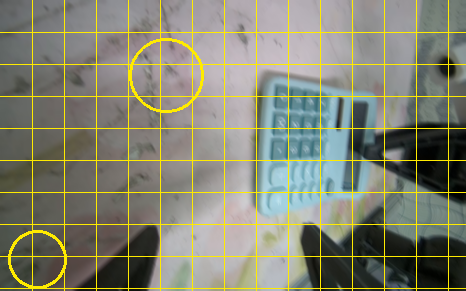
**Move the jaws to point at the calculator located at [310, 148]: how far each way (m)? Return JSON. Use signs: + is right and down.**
{"right_m": 0.079, "down_m": -0.009}

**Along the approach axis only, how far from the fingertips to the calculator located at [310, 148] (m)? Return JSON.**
{"answer_m": 0.080}

